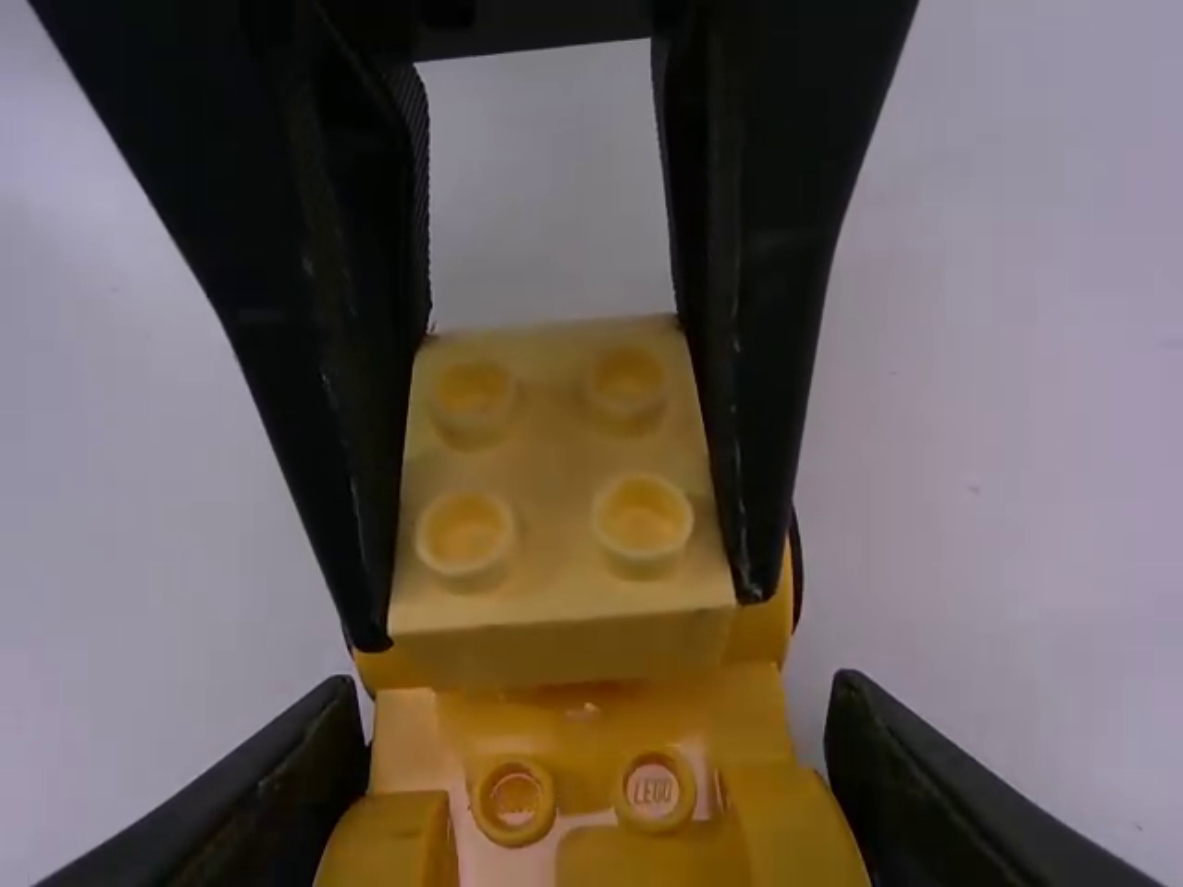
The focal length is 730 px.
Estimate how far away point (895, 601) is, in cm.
11.7
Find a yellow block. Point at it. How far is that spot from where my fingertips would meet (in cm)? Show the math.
Where the fingertips would meet: at (598, 717), depth ≈ 9.5 cm
Yellow block: at (561, 562), depth ≈ 7.4 cm
Forward = object depth - fingertip depth = 7.4 - 9.5 = -2.1 cm
Right of the fingertips ≈ -0.4 cm
Down from the fingertips ≈ -2.4 cm
Straight-line distance = √(forward² + right² + down²) = √((-2.1)² + (-0.4)² + (-2.4)²) = 3.2 cm
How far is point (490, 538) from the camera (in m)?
0.07
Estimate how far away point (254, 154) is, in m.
0.05
